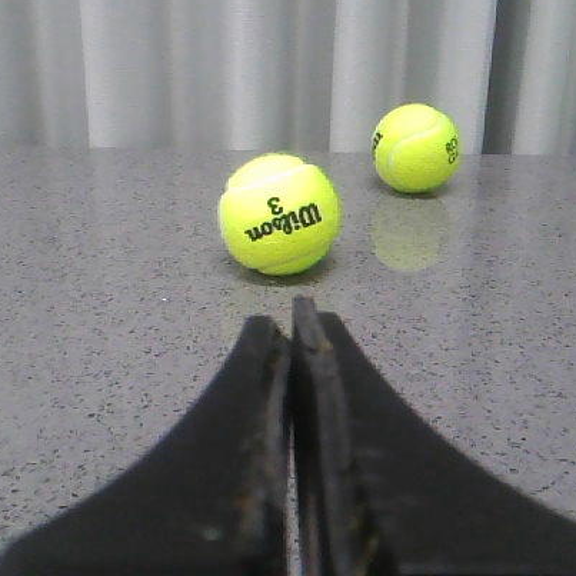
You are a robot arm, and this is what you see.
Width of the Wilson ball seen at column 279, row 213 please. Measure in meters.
The Wilson ball seen at column 279, row 213: about 0.066 m.

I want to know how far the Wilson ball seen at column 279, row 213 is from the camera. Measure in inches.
I'd say 14.3 in.

